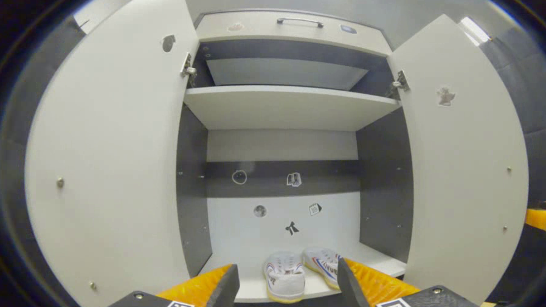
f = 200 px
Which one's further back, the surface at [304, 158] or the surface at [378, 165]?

The surface at [304, 158]

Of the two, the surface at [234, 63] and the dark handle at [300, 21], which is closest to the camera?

The dark handle at [300, 21]

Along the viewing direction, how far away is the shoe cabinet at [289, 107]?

51.7 cm

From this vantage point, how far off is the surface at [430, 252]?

27.7 cm

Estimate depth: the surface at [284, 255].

50.4 cm

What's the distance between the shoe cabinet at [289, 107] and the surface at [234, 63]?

27.5 cm

